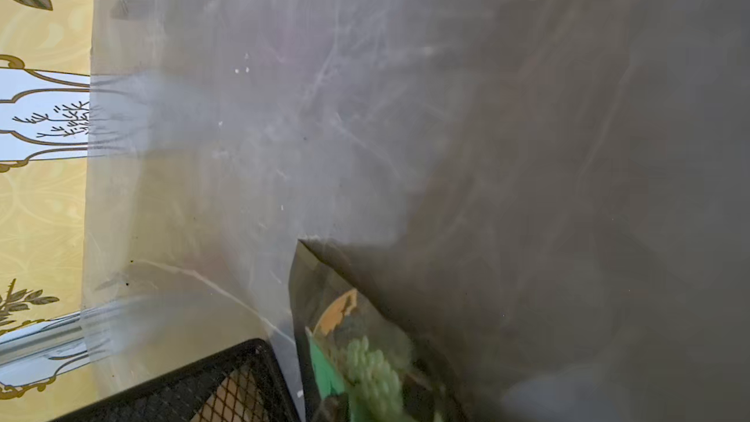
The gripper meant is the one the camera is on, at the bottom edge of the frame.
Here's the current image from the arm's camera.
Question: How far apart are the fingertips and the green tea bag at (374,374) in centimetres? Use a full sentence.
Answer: The gap from the gripper tips to the green tea bag at (374,374) is around 1.2 centimeters.

